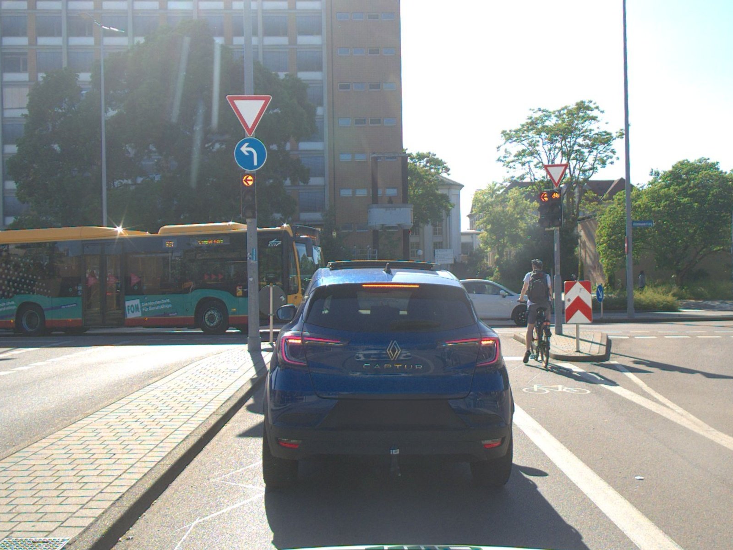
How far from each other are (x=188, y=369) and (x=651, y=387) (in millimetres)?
6629

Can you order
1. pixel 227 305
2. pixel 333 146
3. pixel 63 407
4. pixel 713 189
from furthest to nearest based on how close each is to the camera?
1. pixel 333 146
2. pixel 713 189
3. pixel 227 305
4. pixel 63 407

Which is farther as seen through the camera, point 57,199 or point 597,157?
point 597,157

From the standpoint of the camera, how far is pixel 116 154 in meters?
50.5

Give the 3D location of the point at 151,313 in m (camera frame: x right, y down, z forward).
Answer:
(-6.24, 1.07, 21.66)

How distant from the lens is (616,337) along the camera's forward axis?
16794mm

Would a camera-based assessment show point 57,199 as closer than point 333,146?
Yes

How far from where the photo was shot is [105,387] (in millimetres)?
10435

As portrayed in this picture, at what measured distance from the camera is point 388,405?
4.88 meters

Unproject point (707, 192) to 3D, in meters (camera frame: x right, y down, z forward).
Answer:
(19.66, -4.51, 42.16)

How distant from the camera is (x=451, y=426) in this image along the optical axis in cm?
486

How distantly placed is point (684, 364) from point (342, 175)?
68.7m

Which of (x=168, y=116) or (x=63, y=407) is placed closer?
(x=63, y=407)

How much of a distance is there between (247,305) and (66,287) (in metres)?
5.90

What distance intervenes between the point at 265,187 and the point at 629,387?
46332mm

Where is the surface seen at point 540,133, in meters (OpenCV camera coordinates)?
(16.39, -12.70, 69.14)

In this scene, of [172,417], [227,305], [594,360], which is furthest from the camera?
[227,305]

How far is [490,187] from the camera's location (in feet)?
260

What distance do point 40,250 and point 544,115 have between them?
51762 mm

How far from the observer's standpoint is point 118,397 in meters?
9.41

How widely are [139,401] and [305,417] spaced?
4.11 m

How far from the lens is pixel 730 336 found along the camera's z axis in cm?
1664

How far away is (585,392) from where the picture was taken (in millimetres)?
9457
